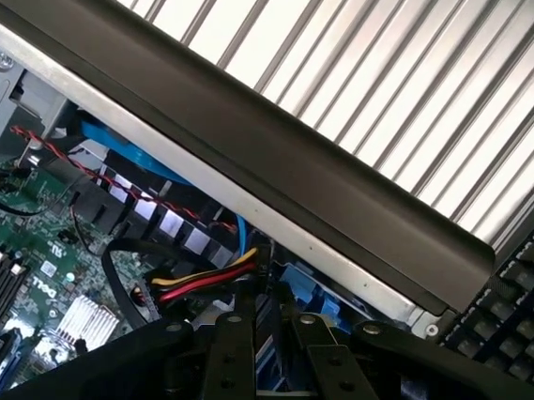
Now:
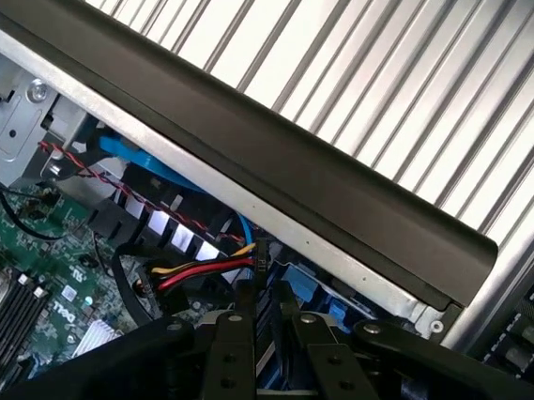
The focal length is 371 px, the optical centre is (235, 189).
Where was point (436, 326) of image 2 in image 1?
[432, 329]
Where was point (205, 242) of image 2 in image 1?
[195, 229]
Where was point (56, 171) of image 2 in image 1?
[35, 161]
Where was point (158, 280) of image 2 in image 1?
[159, 292]
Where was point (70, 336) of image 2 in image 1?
[52, 311]
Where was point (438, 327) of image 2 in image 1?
[433, 330]
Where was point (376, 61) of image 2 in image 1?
[371, 32]
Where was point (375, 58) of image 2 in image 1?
[370, 29]
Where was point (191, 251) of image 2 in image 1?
[181, 236]
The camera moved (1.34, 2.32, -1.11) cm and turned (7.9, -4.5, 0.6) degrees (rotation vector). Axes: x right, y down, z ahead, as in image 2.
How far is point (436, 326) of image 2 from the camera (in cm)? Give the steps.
Same point in image 1: (432, 329)
Lens distortion: small
With the camera's turn undone = (432, 329) rotated by (-7.9, 4.5, -0.6) degrees = (488, 397)
Parallax in y = 397 - 326 = 71 px
Pixels from centre = 397 - 189 = 208 px
Depth = (focal length * move down - pixels from centre * move ahead) / parallax = (371 * 2.32 - 208 * (-1.11)) / 71 = (860.72 - (-230.88)) / 71 = 1091.6 / 71 = 15.4 cm
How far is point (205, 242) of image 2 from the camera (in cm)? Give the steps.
Same point in image 1: (195, 229)
Lens distortion: small
With the camera's turn undone = (195, 229) rotated by (-7.9, 4.5, -0.6) degrees = (224, 282)
Parallax in y = 282 - 242 = 40 px
Pixels from centre = 282 - 189 = 93 px
Depth = (focal length * move down - pixels from centre * move ahead) / parallax = (371 * 2.32 - 93 * (-1.11)) / 40 = (860.72 - (-103.23)) / 40 = 963.95 / 40 = 24.1 cm
